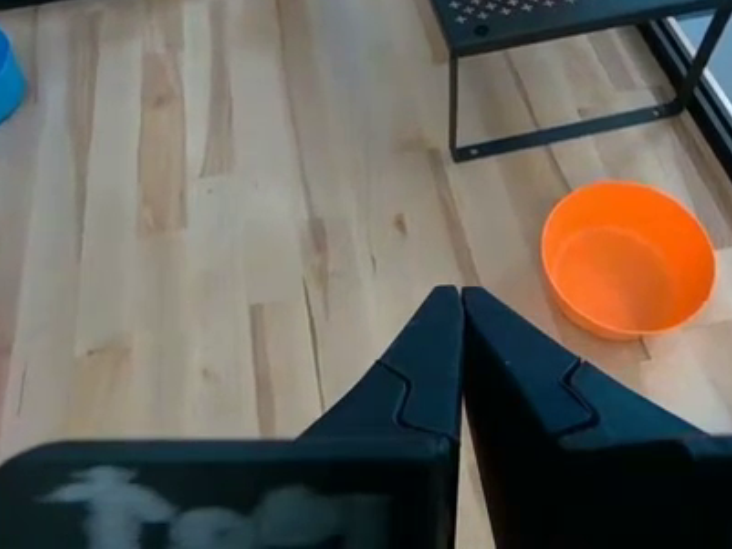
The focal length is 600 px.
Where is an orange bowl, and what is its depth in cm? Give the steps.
Position in the image: (627, 250)
Opposite edges: (549, 276), (709, 239)
Span in pixels = sqrt((709 - 549)^2 + (276 - 239)^2) = 164 px
True span ≈ 11.4 cm
Distance from the camera = focal length * true span / span in pixels = 600 * 11.4 / 164 = 41.7 cm
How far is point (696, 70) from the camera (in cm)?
49.4
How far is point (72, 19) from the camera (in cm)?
63.2
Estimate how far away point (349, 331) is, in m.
0.44
